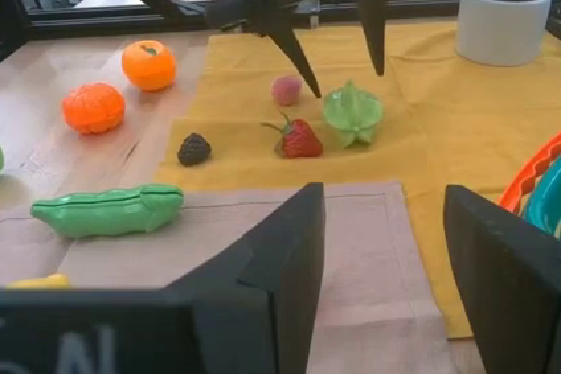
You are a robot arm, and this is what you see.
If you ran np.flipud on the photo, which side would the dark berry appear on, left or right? left
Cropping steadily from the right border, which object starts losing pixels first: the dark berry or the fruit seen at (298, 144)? the fruit
